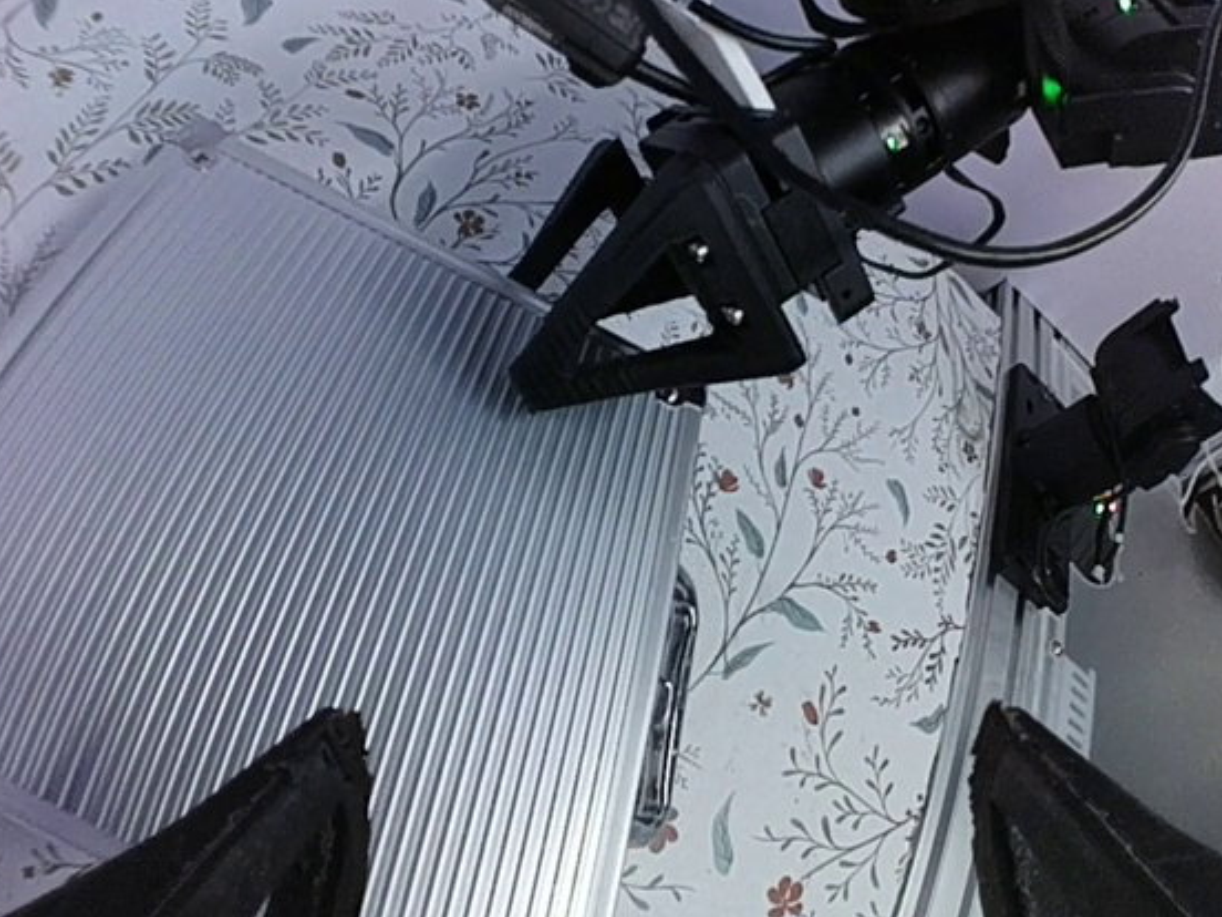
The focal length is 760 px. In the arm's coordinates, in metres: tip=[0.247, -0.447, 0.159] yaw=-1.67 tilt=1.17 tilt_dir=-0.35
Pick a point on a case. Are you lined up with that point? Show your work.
Case: at (299, 521)
Where the gripper would land if lowered straight down: (460, 801)
Offset right in the image ≈ -0.054 m
Offset up in the image ≈ 0.064 m
Image right, in the arm's axes = (cos(yaw), sin(yaw)) = (cos(-1.67), sin(-1.67)) = (-0.099, -0.995)
Image up, in the arm's axes = (-sin(yaw), cos(yaw)) = (0.995, -0.099)
Move = offset right * image right + offset up * image up = -0.054 * (-0.099, -0.995) + 0.064 * (0.995, -0.099) = (0.069, 0.047) m
Goal = tip + move = (0.247, -0.447) + (0.069, 0.047) = (0.316, -0.400) m
Length of the move = sqrt(0.069^2 + 0.047^2) = 0.083 m
Lined up (within 0.02 m)? 0.083 >= 0.02, so no
